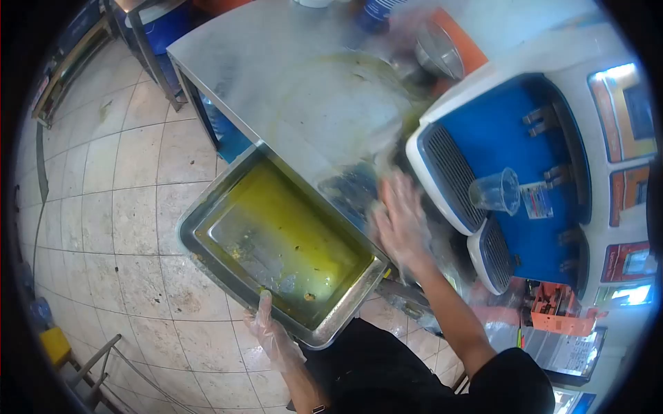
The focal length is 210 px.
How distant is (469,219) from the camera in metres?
0.389

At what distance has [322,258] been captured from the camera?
44.1 cm

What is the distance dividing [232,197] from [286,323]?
27.6 cm

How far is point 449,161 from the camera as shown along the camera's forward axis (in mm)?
375

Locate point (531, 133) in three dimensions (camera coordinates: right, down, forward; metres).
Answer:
(0.302, -0.117, 0.213)

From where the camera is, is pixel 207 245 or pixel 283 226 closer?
pixel 207 245

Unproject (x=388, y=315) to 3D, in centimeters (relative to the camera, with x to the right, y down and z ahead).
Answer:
(33.3, 72.7, 127.8)

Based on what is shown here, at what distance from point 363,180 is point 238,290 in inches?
12.63

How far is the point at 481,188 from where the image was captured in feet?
1.281

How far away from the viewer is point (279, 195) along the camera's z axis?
1.358 feet

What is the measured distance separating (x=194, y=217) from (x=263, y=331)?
23.5 cm

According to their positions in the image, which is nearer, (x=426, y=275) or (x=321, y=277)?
(x=426, y=275)

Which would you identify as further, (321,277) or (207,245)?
(321,277)

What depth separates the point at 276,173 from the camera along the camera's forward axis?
1.370 ft

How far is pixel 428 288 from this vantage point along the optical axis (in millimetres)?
350

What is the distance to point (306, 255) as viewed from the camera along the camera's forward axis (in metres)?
0.428

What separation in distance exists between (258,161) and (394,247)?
31.1 centimetres

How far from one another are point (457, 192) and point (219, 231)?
0.471 m

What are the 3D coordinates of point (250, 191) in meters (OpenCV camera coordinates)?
(-0.175, -0.032, 0.393)

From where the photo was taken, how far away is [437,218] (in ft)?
1.552

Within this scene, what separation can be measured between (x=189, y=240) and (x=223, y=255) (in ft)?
0.242
